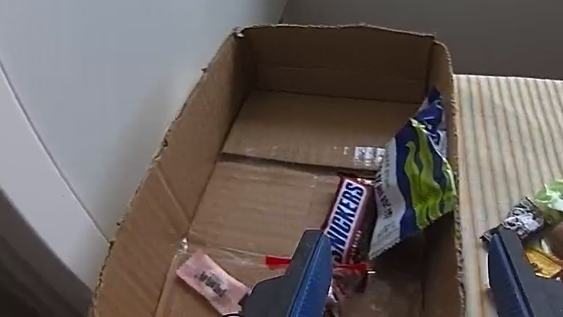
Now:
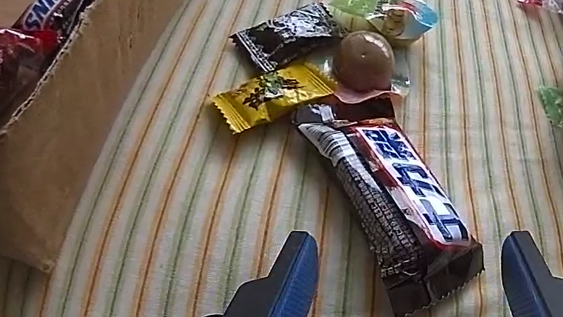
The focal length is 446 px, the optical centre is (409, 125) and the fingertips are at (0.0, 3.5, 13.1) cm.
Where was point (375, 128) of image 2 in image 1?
out of view
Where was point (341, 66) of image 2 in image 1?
[558, 246]
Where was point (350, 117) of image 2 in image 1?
out of view
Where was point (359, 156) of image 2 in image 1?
out of view
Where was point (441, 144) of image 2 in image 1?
out of view
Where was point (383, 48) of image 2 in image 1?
out of view
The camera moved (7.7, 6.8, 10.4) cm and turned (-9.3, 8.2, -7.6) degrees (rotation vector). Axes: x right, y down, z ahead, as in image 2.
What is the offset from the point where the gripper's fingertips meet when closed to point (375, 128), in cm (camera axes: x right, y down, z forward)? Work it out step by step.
Match in image 1: out of view, so can't triangulate
Depth ≈ 16.1 cm
Right of the camera = (x - centre x) * depth / focal length = (375 - 409) * 16.1 / 446 = -1.2 cm
Down from the camera = (y - centre y) * depth / focal length = (128 - 125) * 16.1 / 446 = 0.1 cm
From the fingertips = (right, down, depth) - fingertips = (-1.2, 0.1, 16.1) - (0.0, 3.5, 13.1) = (-1.2, -3.4, 3.0) cm
Between the fingers? no
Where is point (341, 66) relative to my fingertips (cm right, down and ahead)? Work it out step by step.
Match in image 1: (558, 246)
Lens distortion: too large to triangulate
Depth ≈ 18.3 cm
Right of the camera = (x - centre x) * depth / focal length = (341 - 409) * 18.3 / 446 = -2.8 cm
Down from the camera = (y - centre y) * depth / focal length = (66 - 125) * 18.3 / 446 = -2.4 cm
From the fingertips = (right, down, depth) - fingertips = (-2.8, -2.4, 18.3) - (0.0, 3.5, 13.1) = (-2.8, -5.9, 5.2) cm
Between the fingers? no
